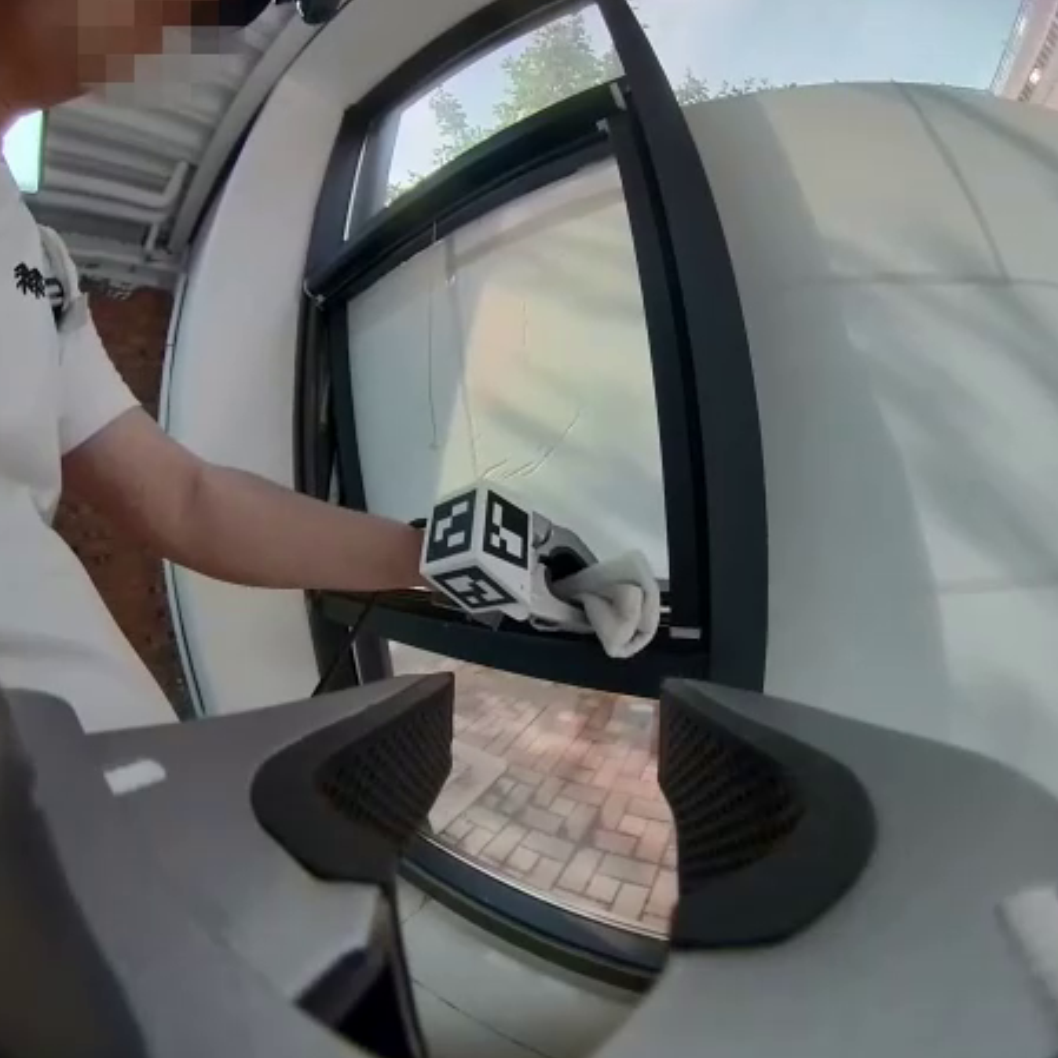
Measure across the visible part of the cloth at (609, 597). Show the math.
Real size ≈ 8.7 cm
Endpoints: (594, 564), (635, 651)
Size in the image = √((635 − 594)² + (651 − 564)²) = 96 px
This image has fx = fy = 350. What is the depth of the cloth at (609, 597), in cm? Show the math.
Depth = focal length × real size ÷ size in the image = 350 × 8.7 ÷ 96 = 31.7 cm
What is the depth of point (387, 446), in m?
0.722
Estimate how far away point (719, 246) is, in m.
0.324
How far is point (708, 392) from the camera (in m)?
0.343
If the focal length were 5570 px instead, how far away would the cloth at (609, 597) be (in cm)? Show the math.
Depth = focal length × real size ÷ size in the image = 5570 × 8.7 ÷ 96 = 504.8 cm
